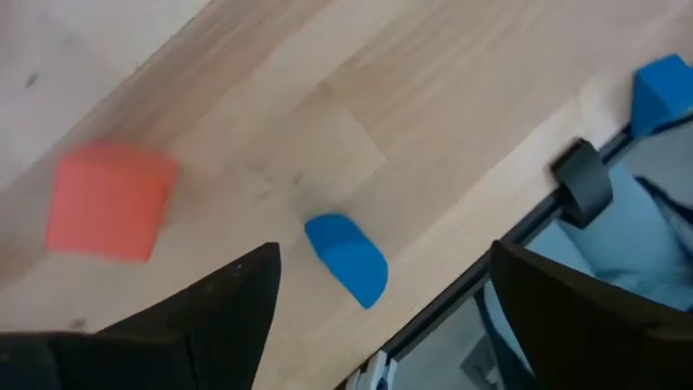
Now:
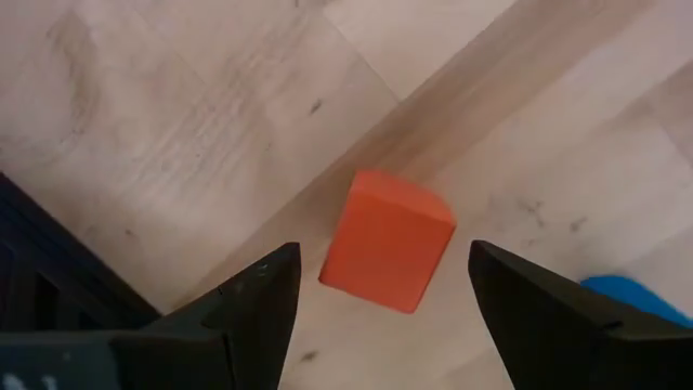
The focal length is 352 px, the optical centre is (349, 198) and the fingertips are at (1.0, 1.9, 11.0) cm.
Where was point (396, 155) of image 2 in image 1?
[128, 129]
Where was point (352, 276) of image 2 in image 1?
[77, 236]
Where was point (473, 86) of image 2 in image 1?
[185, 72]
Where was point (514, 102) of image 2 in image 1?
[225, 85]
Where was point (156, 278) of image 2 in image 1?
out of view
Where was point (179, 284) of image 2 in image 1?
out of view
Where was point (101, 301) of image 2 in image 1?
out of view
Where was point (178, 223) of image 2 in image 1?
out of view
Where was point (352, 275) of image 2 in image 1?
[77, 235]
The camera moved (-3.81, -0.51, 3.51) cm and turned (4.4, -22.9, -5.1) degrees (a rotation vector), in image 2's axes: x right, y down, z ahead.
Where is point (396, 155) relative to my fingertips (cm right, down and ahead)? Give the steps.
In image 1: (128, 129)
Lens distortion: small
With the camera's turn undone = (128, 129) rotated by (-4.4, 22.9, 5.1) degrees = (298, 154)
Disparity in x = 298 - 396 = -98 px
Pixels from centre = 298 - 349 = -51 px
Depth = (focal length × move right - pixels from centre × move ahead) / disparity = (352 × (-3.81) - (-51) × 3.51) / (-98) = (-1341.12 - (-179.01)) / (-98) = -1162.11 / (-98) = 11.9 cm
Right of the camera = (x - centre x) × depth / focal length = (396 - 349) × 11.9 / 352 = 1.6 cm
Down from the camera = (y - centre y) × depth / focal length = (155 - 198) × 11.9 / 352 = -1.5 cm
Offset = (right, down, depth) - fingertips = (1.6, -1.5, 11.9) - (1.0, 1.9, 11.0) = (0.6, -3.4, 0.9) cm
If I closed now, would that point be between the fingertips? no
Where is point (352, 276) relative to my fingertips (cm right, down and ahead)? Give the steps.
In image 1: (77, 236)
Lens distortion: small
With the camera's turn undone = (77, 236) rotated by (-4.4, 22.9, 5.1) degrees = (252, 240)
Disparity in x = 252 - 352 = -100 px
Pixels from centre = 252 - 349 = -97 px
Depth = (focal length × move right - pixels from centre × move ahead) / disparity = (352 × (-3.81) - (-97) × 3.51) / (-100) = (-1341.12 - (-340.47)) / (-100) = -1000.65 / (-100) = 10.0 cm
Right of the camera = (x - centre x) × depth / focal length = (352 - 349) × 10.0 / 352 = 0.1 cm
Down from the camera = (y - centre y) × depth / focal length = (276 - 198) × 10.0 / 352 = 2.2 cm
Offset = (right, down, depth) - fingertips = (0.1, 2.2, 10.0) - (1.0, 1.9, 11.0) = (-0.9, 0.3, -1.0) cm
If I closed now, would that point be between the fingertips? yes
